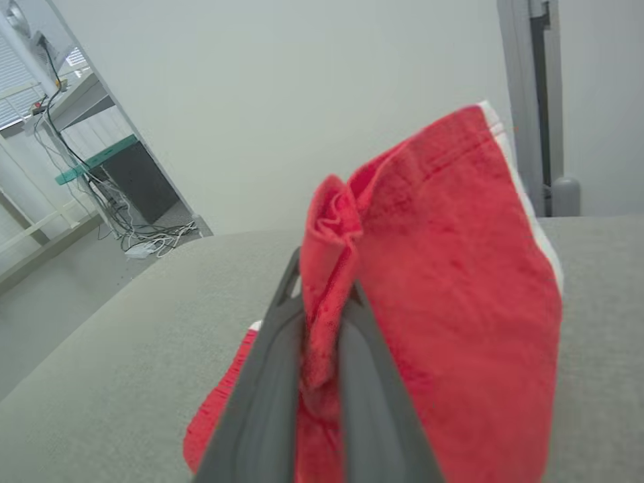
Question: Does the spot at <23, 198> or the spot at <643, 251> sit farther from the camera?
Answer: The spot at <23, 198>

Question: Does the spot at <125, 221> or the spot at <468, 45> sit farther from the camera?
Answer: The spot at <125, 221>

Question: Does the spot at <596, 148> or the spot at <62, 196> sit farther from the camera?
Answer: The spot at <62, 196>

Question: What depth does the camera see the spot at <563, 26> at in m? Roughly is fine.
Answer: 0.40m

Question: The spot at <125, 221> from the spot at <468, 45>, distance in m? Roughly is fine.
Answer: 2.23m

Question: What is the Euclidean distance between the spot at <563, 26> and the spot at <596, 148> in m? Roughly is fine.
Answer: 0.18m

